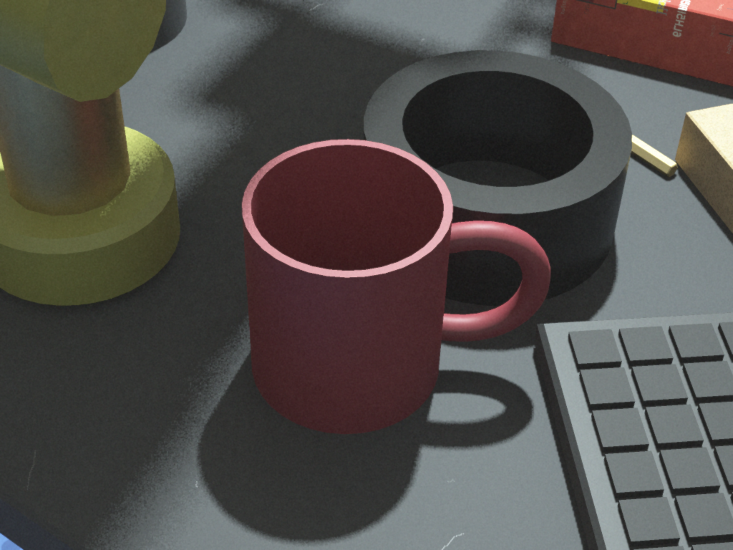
[INFO] sensor-to-point at (603,167) distance: 49.1 centimeters.
[INFO] the point at (95,54) depth: 43.2 centimeters.
[INFO] the mug at pixel (371,318) to the point at (386,538) dist: 7.4 centimeters.
[INFO] camera range to the point at (591,346): 46.5 centimeters.
[INFO] the mug at pixel (371,318) z distance from camera: 41.6 centimeters.
[INFO] the point at (545,206) z distance from camera: 47.4 centimeters.
